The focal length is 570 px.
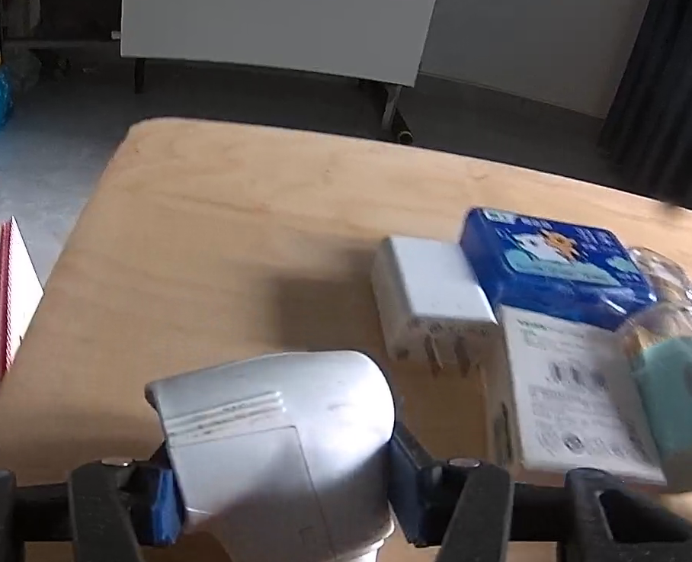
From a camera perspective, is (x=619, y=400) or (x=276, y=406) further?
(x=619, y=400)

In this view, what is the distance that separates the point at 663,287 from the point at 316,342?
179 millimetres

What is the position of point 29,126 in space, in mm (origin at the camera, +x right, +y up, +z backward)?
(-685, 350, -1085)

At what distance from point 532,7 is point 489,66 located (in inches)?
8.79

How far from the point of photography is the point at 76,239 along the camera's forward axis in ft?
0.810

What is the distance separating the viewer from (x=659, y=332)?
0.680ft

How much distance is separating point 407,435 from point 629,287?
0.166 meters

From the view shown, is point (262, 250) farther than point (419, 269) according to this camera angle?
Yes

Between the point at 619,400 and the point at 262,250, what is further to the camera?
the point at 262,250

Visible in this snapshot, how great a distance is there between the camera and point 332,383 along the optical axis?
12.7cm

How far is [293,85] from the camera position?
1.456 m

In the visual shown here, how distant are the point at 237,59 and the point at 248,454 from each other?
42.21 inches

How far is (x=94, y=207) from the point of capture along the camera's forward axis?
270mm

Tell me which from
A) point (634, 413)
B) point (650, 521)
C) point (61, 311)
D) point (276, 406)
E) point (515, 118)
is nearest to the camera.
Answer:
point (650, 521)

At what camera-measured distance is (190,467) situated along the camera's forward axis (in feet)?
0.361

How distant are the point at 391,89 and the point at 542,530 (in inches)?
50.42

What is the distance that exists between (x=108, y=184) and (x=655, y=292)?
0.942 ft

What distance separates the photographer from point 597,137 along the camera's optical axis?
64.02 inches

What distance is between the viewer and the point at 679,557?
64mm

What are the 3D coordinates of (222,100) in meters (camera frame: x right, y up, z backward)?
(-0.291, 0.440, -1.317)

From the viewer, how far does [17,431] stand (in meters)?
0.163

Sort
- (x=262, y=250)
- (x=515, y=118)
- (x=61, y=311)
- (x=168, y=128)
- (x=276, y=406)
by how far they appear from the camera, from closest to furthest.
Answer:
(x=276, y=406), (x=61, y=311), (x=262, y=250), (x=168, y=128), (x=515, y=118)

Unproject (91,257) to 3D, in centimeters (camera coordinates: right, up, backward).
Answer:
(-11.4, 1.2, -23.9)
